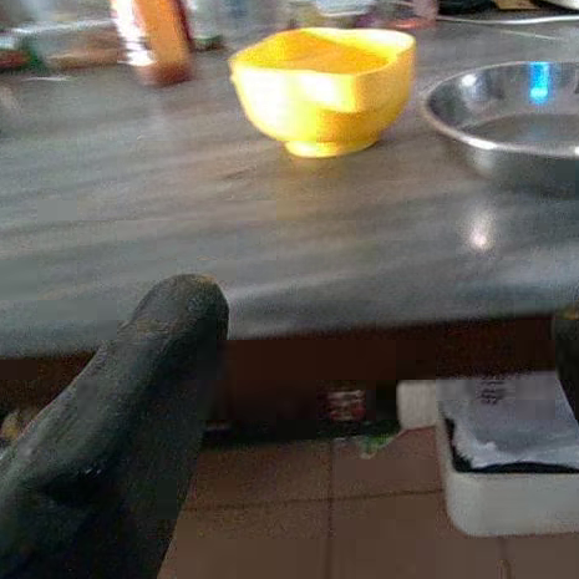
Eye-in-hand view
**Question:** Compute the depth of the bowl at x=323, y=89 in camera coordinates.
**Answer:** 9.8 inches

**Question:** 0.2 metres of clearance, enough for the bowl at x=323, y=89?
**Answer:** yep

